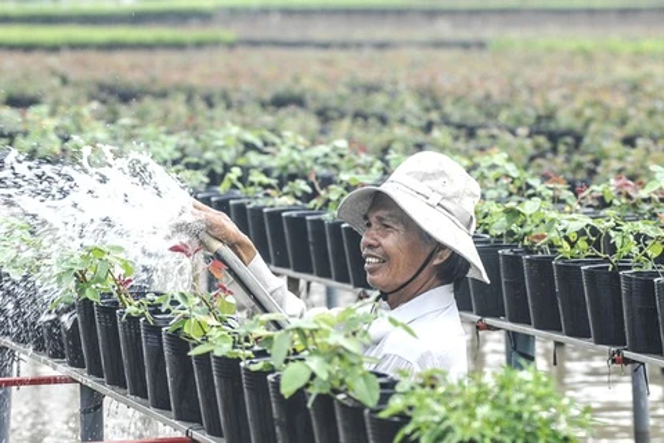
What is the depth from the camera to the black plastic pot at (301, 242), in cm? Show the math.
Edge pixels: (303, 210), (294, 271)
Actual span across the view ≈ 26.8 cm
Apparent span = √((303 - 294)² + (271 - 210)²) = 62 px
Focal length ≈ 2450 px
Depth = focal length · actual span / apparent span = 2450 · 26.8 / 62 = 1059.0 cm
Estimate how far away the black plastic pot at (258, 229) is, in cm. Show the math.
Edge pixels: (261, 204), (266, 262)
Actual span across the view ≈ 26.3 cm
Apparent span = √((266 - 261)² + (262 - 204)²) = 58 px
Depth = focal length · actual span / apparent span = 2450 · 26.3 / 58 = 1110.9 cm
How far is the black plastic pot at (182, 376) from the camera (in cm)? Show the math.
Edge pixels: (174, 333), (187, 422)
Actual span across the view ≈ 23.1 cm
Apparent span = √((187 - 174)² + (422 - 333)²) = 90 px
Depth = focal length · actual span / apparent span = 2450 · 23.1 / 90 = 628.8 cm
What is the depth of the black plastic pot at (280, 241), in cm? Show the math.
Edge pixels: (284, 205), (273, 266)
Actual span across the view ≈ 27.2 cm
Apparent span = √((284 - 273)² + (266 - 205)²) = 62 px
Depth = focal length · actual span / apparent span = 2450 · 27.2 / 62 = 1074.8 cm
